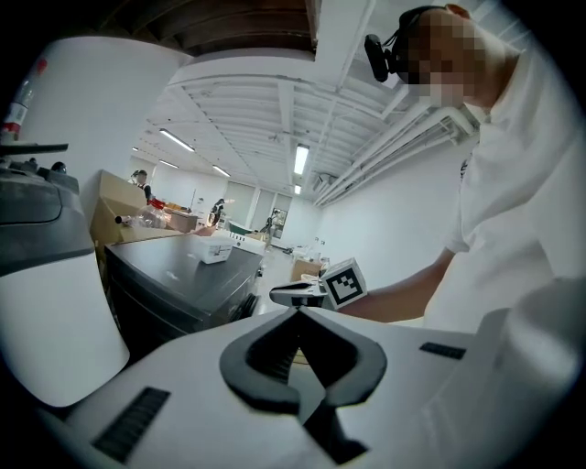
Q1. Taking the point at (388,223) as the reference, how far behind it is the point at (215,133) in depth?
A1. about 0.9 meters

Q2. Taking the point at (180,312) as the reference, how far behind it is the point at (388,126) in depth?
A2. about 1.0 meters

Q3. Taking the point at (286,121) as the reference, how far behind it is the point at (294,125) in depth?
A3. about 0.3 meters

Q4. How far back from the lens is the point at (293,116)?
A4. about 1.6 meters

